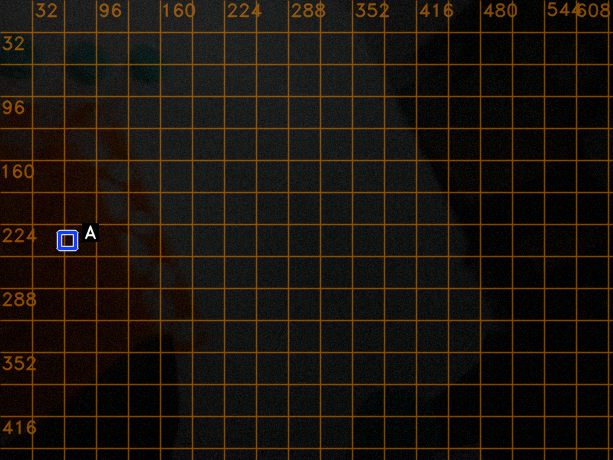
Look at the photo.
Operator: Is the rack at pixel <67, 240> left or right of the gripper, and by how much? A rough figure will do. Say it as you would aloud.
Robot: fourteen centimetres to the left
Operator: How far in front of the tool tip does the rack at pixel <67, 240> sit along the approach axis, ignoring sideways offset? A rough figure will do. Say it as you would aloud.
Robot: twenty centimetres
